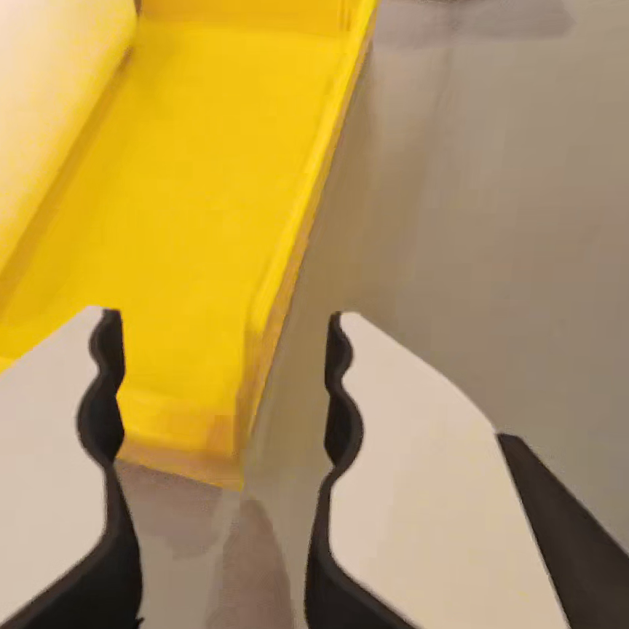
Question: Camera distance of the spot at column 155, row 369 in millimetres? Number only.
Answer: 225

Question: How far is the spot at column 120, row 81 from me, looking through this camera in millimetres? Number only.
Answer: 326

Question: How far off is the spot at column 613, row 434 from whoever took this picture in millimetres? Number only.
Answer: 222

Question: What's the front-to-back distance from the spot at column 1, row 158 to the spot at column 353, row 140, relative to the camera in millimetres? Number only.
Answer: 91

